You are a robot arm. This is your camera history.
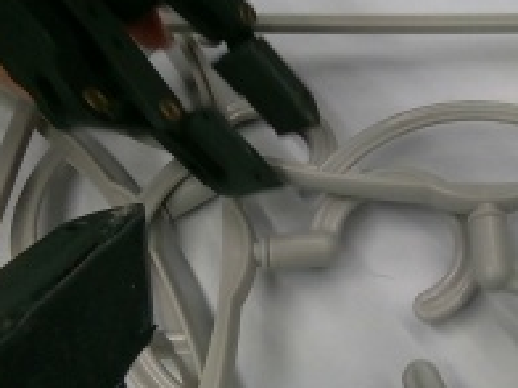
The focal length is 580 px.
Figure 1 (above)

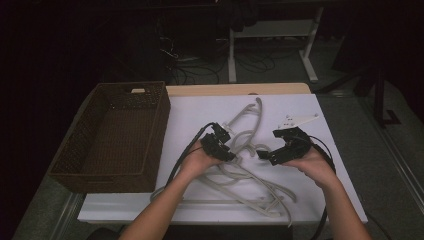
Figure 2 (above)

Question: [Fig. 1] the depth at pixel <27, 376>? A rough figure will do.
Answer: 7 cm

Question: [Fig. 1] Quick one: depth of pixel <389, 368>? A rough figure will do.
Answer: 20 cm

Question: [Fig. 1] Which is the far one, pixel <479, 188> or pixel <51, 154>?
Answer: Pixel <51, 154>

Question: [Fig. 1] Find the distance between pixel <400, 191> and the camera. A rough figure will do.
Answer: 22 cm

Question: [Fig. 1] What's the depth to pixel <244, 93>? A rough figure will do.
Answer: 22 cm

